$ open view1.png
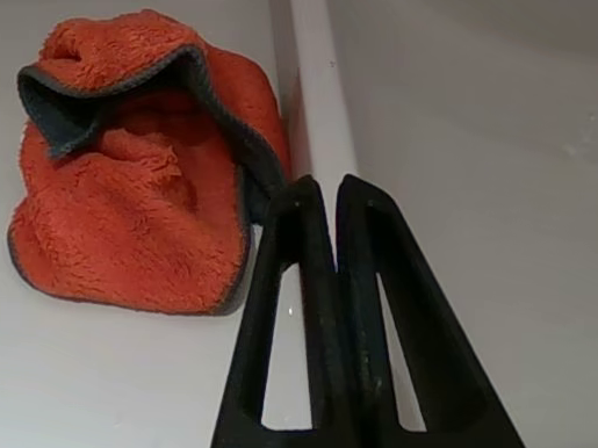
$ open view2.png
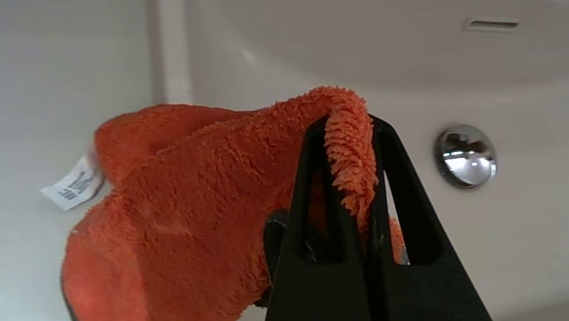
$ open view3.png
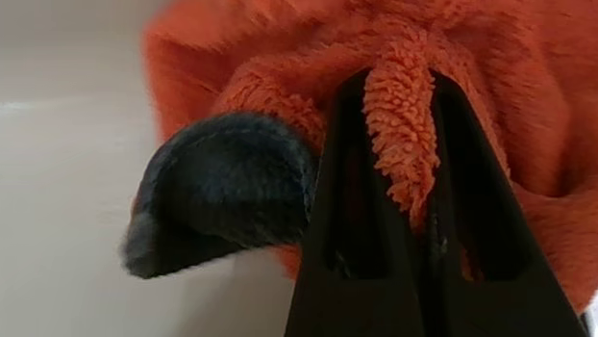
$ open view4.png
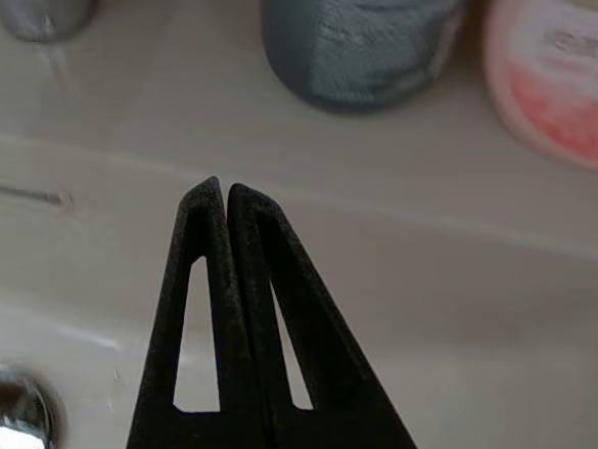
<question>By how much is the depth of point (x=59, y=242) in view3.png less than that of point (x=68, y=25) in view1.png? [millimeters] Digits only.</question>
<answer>122</answer>
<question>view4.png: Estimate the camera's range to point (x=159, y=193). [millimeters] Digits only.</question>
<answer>265</answer>
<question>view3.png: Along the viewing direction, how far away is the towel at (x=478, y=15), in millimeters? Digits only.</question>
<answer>117</answer>
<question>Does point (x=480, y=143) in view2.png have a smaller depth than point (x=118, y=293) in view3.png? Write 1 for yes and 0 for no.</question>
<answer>0</answer>
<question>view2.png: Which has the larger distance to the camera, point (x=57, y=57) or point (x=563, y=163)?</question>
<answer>point (x=563, y=163)</answer>
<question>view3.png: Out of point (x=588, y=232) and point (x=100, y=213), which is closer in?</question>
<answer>point (x=588, y=232)</answer>
